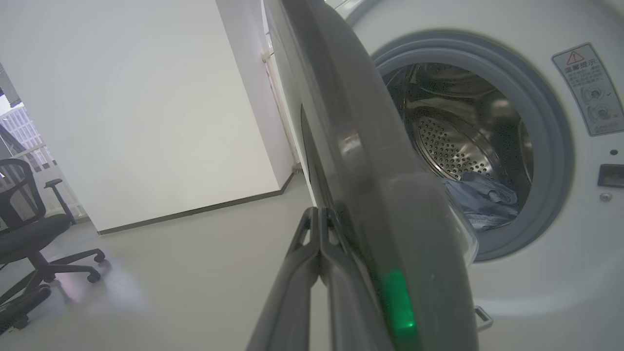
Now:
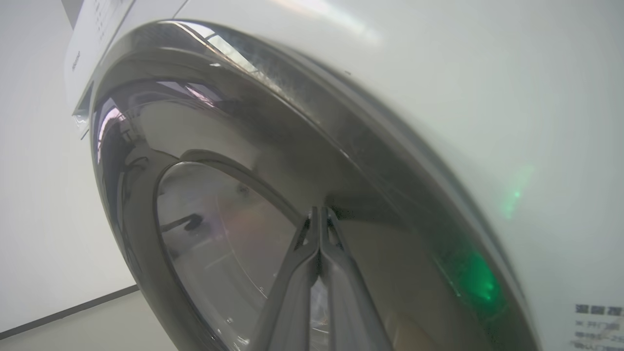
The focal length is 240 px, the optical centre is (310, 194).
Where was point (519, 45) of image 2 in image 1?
out of view
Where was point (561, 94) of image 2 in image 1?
out of view
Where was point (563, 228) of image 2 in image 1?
out of view
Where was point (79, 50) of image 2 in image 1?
out of view
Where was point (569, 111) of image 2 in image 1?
out of view
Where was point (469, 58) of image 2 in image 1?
out of view
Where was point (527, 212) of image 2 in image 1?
out of view
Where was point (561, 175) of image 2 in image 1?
out of view
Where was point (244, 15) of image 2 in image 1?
out of view
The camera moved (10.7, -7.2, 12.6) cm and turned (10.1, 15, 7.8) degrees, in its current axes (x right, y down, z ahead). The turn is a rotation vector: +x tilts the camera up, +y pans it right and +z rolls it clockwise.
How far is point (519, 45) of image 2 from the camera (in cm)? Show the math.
Same point in image 1: out of view, so can't triangulate
Estimated depth ≈ 8.3 cm
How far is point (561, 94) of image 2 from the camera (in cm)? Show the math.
Same point in image 1: out of view, so can't triangulate
Estimated depth ≈ 8.1 cm
